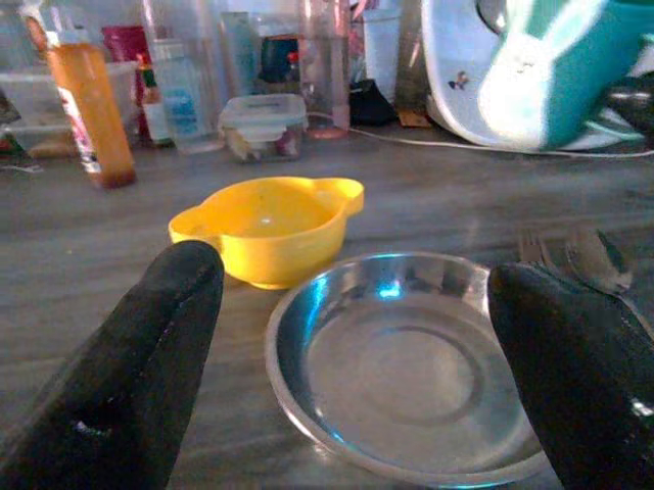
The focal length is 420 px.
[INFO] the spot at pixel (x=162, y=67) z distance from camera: 530 mm
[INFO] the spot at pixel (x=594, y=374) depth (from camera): 62 mm
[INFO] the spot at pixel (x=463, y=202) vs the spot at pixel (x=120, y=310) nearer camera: the spot at pixel (x=120, y=310)
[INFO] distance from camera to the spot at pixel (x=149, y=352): 62 mm
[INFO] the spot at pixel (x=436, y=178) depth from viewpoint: 463 mm
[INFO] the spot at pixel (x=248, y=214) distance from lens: 323 mm
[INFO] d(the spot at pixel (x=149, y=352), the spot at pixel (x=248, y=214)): 266 mm
